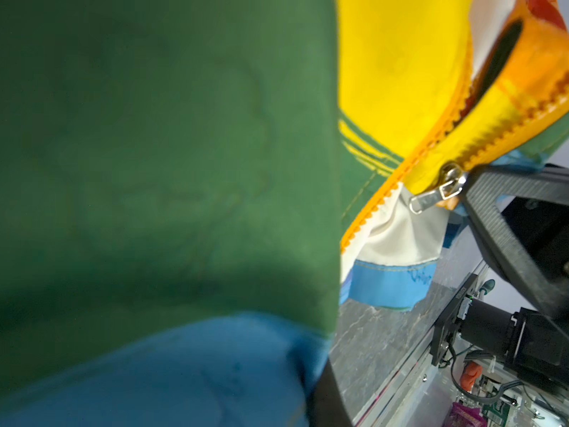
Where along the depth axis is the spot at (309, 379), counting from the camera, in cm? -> 7.1 cm
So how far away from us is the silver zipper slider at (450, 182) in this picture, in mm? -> 106 mm
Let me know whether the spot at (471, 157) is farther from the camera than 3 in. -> yes
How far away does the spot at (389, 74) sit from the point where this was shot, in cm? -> 6.0 cm
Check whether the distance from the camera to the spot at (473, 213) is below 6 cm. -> no
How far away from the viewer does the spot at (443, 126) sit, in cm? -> 7.9 cm
